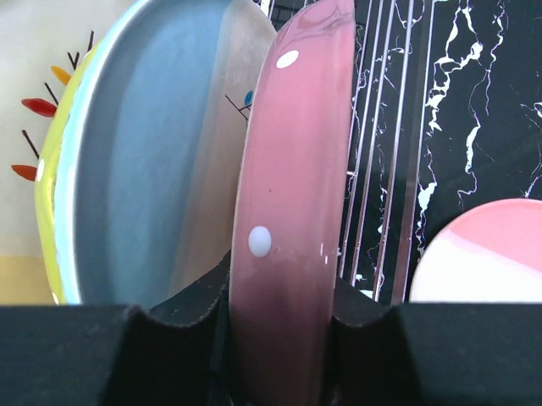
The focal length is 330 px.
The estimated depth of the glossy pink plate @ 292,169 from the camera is 79 mm.
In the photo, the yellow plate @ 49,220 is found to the left of the gripper.
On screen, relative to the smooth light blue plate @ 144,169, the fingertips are lower.
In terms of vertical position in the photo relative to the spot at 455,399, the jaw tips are further up.
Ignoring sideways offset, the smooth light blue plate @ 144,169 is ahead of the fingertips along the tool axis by 7 mm.
